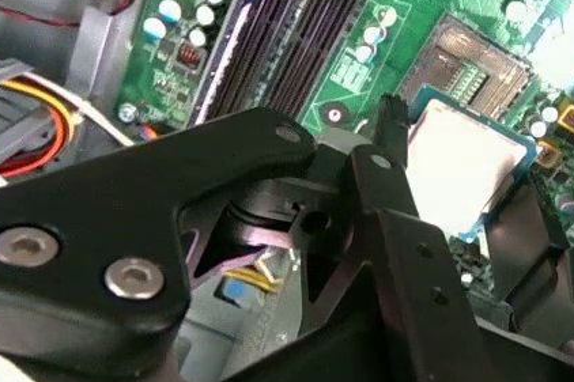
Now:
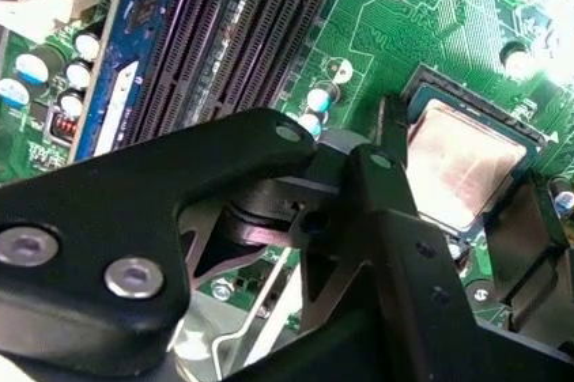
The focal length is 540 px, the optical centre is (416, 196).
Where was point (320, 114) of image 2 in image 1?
[372, 47]
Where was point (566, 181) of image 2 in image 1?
[550, 102]
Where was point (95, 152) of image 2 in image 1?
[217, 69]
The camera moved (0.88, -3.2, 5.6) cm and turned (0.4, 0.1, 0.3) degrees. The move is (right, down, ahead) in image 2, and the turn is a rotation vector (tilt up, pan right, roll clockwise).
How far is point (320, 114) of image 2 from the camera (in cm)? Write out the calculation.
Match in image 1: (372, 47)
Lens distortion: small
Corrected for the turn = (372, 47) rotated by (-0.4, -0.1, -0.3) degrees = (370, 51)
Disparity in y = 51 - 114 = -63 px
Pixels from centre = 51 - 196 = -145 px
Depth = (focal length · move down - pixels from centre · move ahead) / disparity = (540 · (-3.2) - (-145) · 5.6) / (-63) = (-1728 - (-812)) / (-63) = -916 / (-63) = 14.5 cm
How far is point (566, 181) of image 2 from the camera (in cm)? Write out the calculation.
Match in image 1: (550, 102)
Lens distortion: small
Corrected for the turn = (550, 102) rotated by (-0.4, -0.1, -0.3) degrees = (548, 105)
Disparity in y = 105 - 181 = -76 px
Pixels from centre = 105 - 196 = -91 px
Depth = (focal length · move down - pixels from centre · move ahead) / disparity = (540 · (-3.2) - (-91) · 5.6) / (-76) = (-1728 - (-509.6)) / (-76) = -1218.4 / (-76) = 16.0 cm
